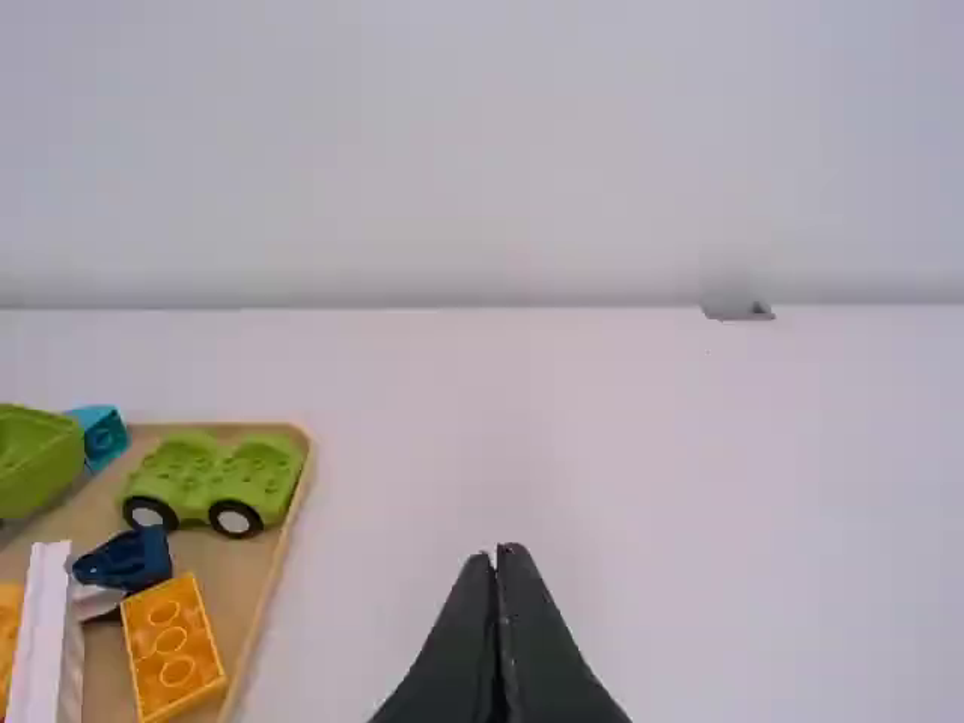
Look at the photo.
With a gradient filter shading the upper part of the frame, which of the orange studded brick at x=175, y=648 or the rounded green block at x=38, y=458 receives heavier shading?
the rounded green block

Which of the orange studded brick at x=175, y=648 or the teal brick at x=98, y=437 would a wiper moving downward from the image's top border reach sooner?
the teal brick

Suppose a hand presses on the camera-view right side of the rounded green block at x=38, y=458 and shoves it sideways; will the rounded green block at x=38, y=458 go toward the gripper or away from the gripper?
away from the gripper

